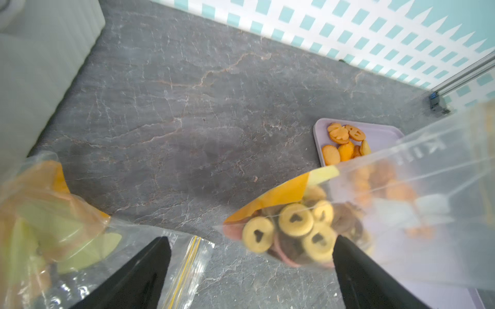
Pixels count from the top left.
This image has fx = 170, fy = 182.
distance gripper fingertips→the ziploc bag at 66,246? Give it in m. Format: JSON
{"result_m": 0.192}

